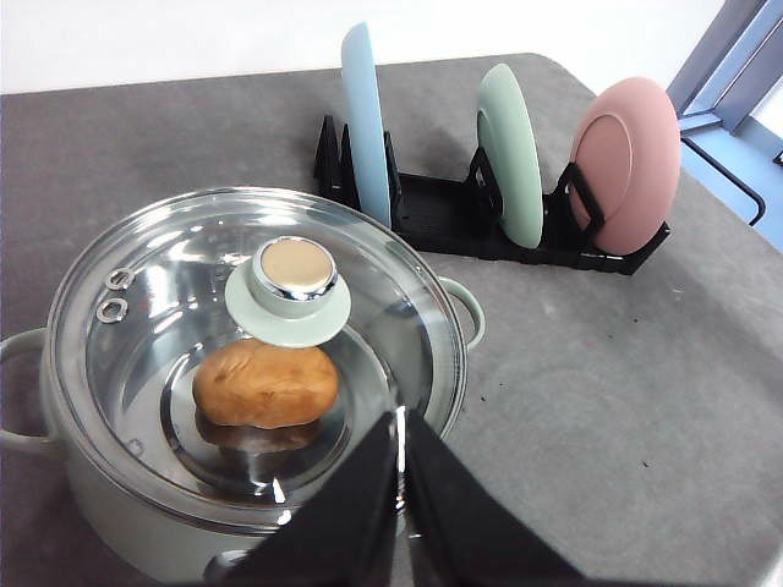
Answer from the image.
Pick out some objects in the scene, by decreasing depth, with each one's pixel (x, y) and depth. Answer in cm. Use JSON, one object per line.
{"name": "black dish rack", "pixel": [431, 214], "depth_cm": 67.0}
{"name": "pink plate", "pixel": [627, 148], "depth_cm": 59.3}
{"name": "green plate", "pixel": [505, 133], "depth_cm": 53.0}
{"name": "light blue plate", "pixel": [359, 80], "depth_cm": 46.8}
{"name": "brown bread roll", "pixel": [252, 382], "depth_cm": 35.8}
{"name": "glass pot lid", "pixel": [132, 321], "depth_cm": 35.2}

